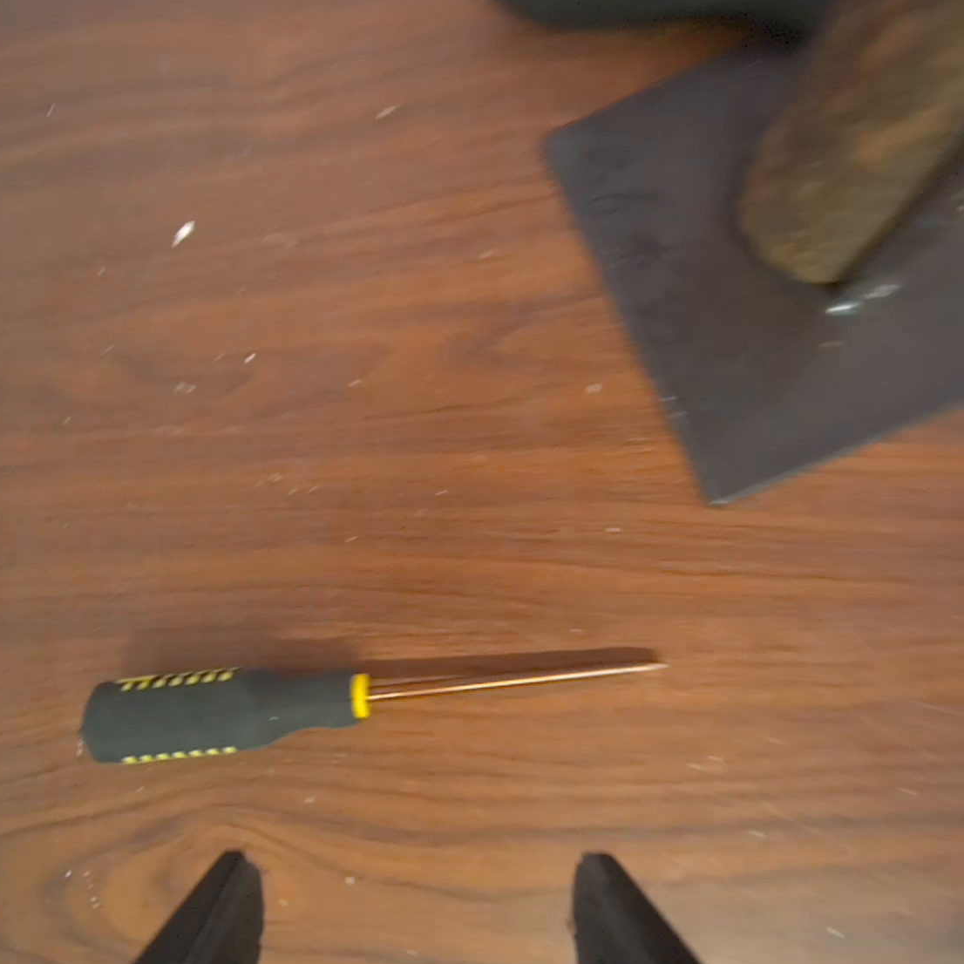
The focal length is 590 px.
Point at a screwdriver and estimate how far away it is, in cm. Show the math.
Position in the image: (224, 709)
Opposite edges: (82, 725), (657, 669)
Apparent span = √((657 - 82)² + (725 - 669)²) = 578 px
Physical span ≈ 18.9 cm
Distance = focal length × physical span / apparent span = 590 × 18.9 / 578 = 19.3 cm
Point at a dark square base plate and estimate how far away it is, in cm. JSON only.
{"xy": [787, 383], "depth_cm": 19.8}
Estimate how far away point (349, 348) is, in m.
0.230
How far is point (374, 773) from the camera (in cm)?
20.2
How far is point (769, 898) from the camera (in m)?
0.178
